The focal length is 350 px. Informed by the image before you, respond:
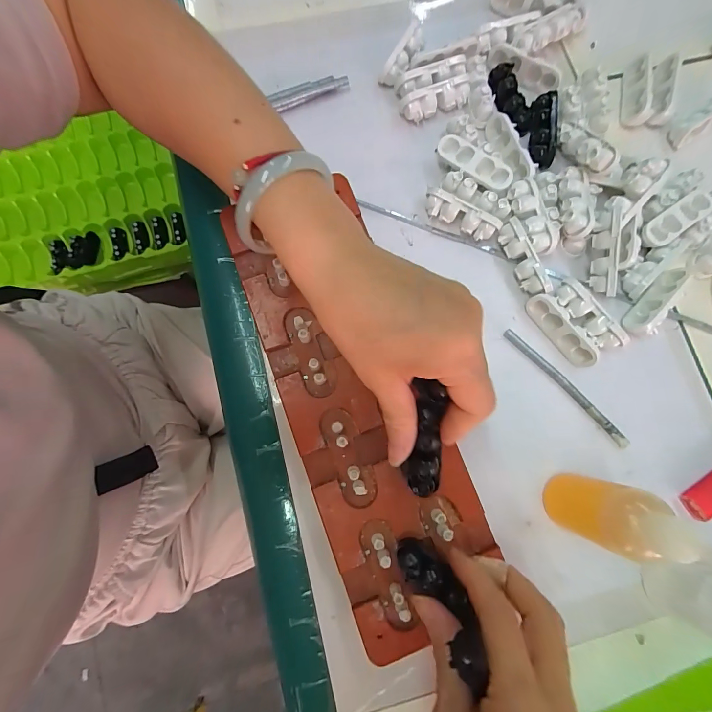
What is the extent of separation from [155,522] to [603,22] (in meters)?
0.746

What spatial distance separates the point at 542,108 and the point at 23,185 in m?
0.741

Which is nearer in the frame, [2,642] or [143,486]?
[2,642]

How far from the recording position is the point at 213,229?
0.906ft

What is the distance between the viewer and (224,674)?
940 mm

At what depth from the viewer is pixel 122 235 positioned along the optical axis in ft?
1.812

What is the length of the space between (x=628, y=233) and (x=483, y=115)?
14.8 cm

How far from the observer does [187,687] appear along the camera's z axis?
0.938 m

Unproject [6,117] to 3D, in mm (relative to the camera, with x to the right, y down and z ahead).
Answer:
(-175, -119, 175)

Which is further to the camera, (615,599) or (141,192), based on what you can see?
(141,192)

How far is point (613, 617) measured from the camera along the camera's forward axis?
23.2cm

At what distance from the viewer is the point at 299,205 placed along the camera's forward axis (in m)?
0.167

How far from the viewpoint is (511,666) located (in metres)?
0.148

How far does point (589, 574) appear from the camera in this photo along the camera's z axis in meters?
0.239

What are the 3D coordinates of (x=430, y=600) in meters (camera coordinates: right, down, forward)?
(0.042, 0.138, 0.197)

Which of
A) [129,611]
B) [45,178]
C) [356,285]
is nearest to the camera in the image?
[356,285]

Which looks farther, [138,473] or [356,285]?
[138,473]

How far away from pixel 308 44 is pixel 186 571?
0.529 meters

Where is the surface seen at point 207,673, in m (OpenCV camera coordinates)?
(-0.400, 0.852, 0.941)

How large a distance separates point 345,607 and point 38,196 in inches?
28.69

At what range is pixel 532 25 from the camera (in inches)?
11.72

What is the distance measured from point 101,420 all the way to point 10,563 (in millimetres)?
147

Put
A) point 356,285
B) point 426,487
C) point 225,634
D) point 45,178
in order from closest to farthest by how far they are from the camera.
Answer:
point 356,285 < point 426,487 < point 45,178 < point 225,634
